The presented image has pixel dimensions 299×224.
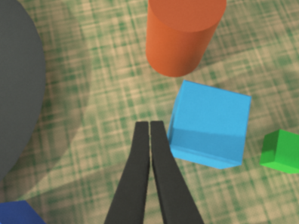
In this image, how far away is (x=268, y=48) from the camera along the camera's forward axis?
0.715 ft

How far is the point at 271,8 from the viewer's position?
22.9 centimetres

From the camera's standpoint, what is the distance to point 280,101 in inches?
8.12

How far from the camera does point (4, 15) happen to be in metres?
0.20

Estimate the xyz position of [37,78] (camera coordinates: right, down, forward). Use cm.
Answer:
(-7.9, -2.4, 18.5)

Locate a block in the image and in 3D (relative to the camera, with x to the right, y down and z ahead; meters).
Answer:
[286,151], at (0.088, 0.026, 0.173)

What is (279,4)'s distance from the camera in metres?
0.23

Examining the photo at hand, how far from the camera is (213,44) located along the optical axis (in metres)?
0.22

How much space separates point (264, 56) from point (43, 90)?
0.563 ft

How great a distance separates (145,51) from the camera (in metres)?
0.21

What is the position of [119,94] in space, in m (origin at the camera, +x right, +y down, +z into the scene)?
(-0.023, -0.014, 0.203)

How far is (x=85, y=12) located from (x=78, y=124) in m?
0.10

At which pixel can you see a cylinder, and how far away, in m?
[182, 19], 0.148 m

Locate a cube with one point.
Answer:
(208, 125)

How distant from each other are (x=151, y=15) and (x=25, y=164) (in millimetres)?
132

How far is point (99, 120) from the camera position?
19.6 cm
